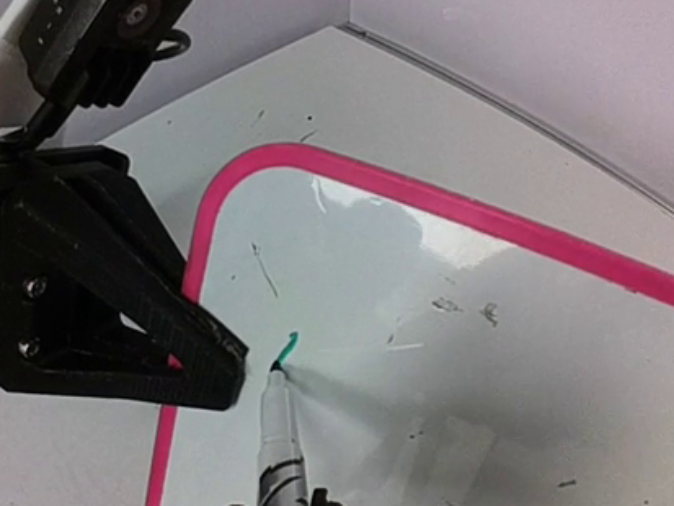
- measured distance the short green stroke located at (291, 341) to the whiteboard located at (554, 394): 2.6 inches
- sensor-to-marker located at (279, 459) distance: 4.2 inches
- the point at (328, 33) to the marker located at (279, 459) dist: 26.5 inches
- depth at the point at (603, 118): 21.8 inches
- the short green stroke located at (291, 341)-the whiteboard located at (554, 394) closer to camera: the whiteboard
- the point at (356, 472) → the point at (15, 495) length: 11.8 inches
